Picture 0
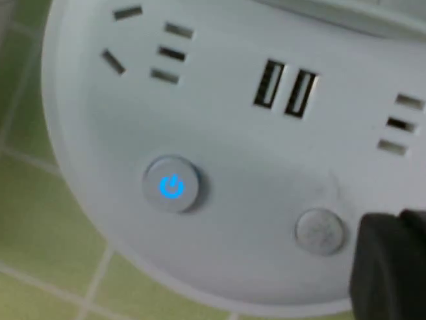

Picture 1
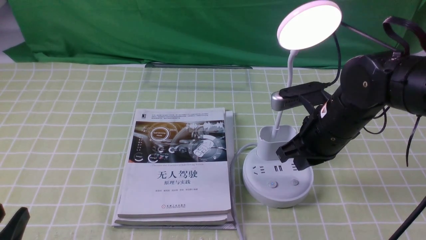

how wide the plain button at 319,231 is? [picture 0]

About 1.4 cm

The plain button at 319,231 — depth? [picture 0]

About 16.0 cm

